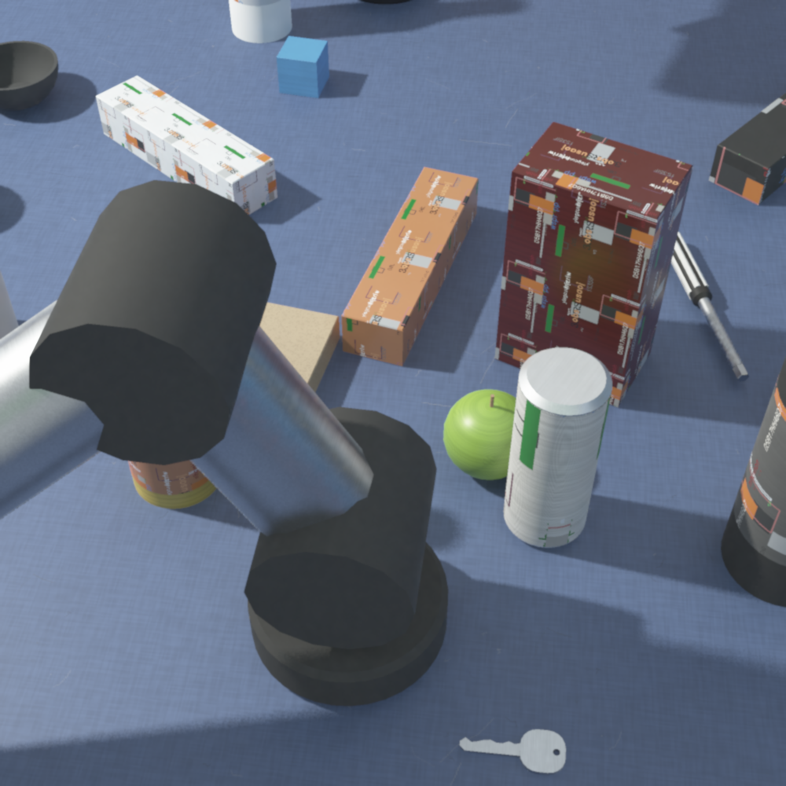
true distance the screwdriver @ column 703, row 300 to the box @ column 186, row 144	0.44 meters
true distance the can @ column 556, row 445 to the surface at column 613, row 411	0.17 meters
true distance the key @ column 528, row 751 to the surface at column 200, row 273	0.33 meters
true distance the surface at column 517, row 507 to the surface at column 384, row 640	0.14 meters
true distance the surface at column 696, row 660 to the surface at column 568, row 377	0.19 meters
the screwdriver @ column 703, row 300 range from camera	0.88 meters
